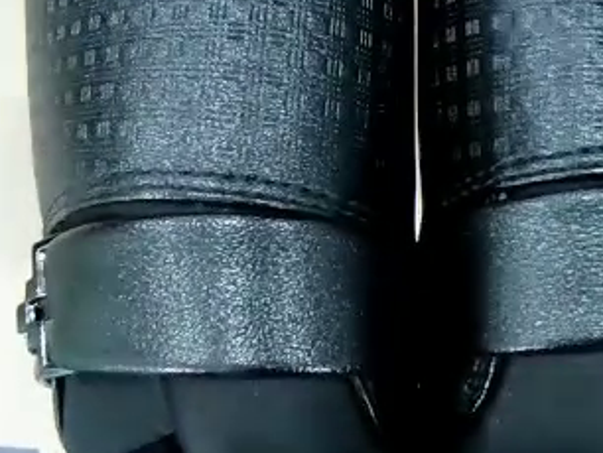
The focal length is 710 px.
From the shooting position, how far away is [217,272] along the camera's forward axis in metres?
0.094

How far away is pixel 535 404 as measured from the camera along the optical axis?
9.1 centimetres

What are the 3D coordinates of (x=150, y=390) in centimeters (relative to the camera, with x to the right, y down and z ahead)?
(-2.2, 2.3, 9.9)

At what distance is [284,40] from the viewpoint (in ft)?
0.320

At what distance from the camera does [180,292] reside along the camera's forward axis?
0.310ft

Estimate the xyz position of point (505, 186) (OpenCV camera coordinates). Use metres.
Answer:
(0.028, -0.005, 0.096)

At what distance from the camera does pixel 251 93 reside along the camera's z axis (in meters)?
0.097

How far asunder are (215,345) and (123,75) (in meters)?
0.040

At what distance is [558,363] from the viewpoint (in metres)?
0.090

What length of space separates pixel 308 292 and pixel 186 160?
0.079 feet

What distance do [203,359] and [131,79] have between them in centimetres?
4.0

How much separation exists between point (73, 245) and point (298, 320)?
0.117ft

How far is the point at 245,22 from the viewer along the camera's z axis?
9.6 centimetres

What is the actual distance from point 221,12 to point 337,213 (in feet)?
0.106

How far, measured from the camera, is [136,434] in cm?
10.1

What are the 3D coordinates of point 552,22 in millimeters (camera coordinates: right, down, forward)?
(34, -28, 91)

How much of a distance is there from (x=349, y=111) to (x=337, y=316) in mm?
29

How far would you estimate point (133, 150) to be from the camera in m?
0.098
